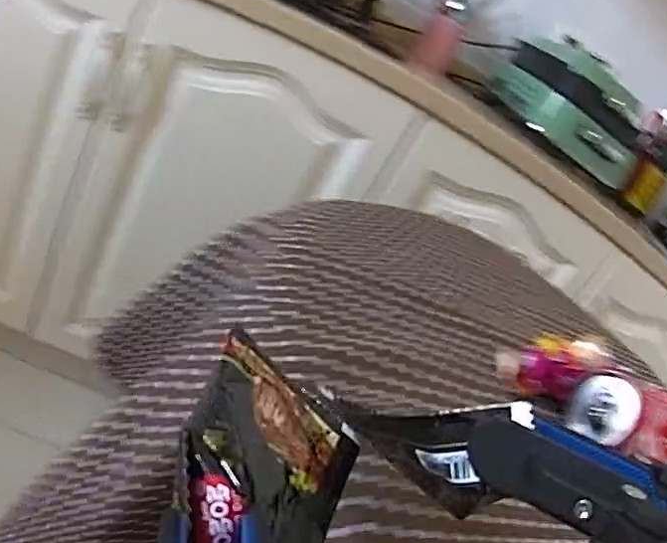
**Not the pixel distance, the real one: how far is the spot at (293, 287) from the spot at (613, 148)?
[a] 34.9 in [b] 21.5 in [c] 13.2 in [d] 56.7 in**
a

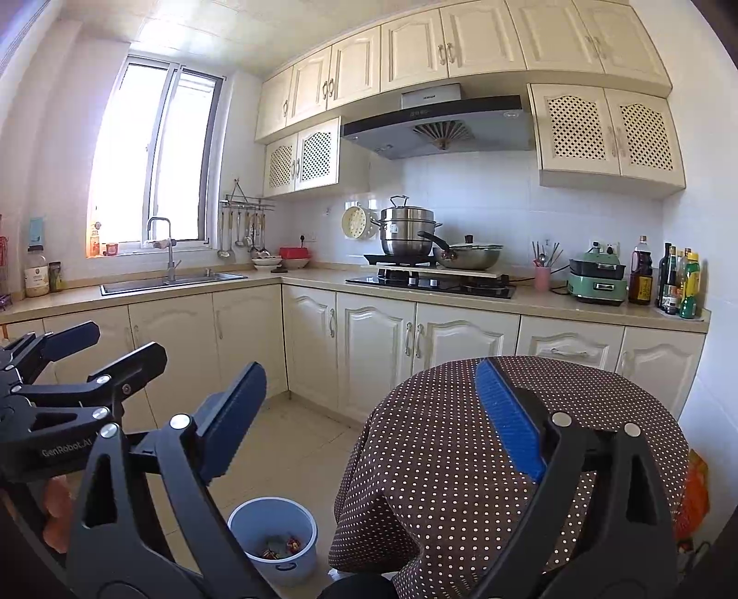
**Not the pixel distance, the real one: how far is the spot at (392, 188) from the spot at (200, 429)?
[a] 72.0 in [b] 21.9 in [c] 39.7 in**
a

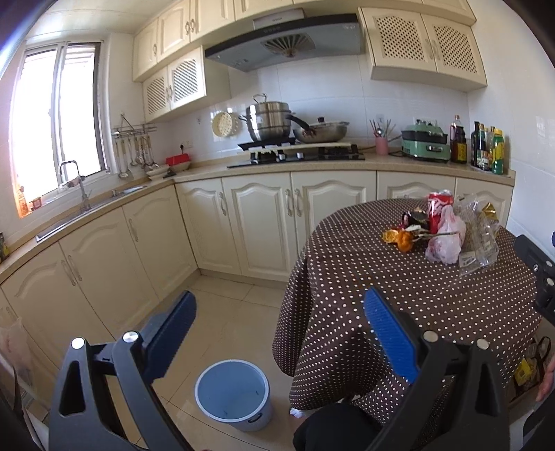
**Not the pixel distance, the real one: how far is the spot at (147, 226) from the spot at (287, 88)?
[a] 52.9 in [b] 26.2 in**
a

